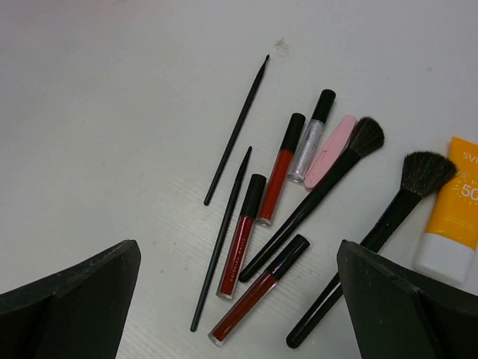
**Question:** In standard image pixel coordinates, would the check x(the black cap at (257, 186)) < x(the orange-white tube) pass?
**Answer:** yes

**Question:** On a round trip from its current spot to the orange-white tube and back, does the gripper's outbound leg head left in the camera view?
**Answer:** no

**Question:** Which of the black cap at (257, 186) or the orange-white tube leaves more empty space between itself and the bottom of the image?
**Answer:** the black cap

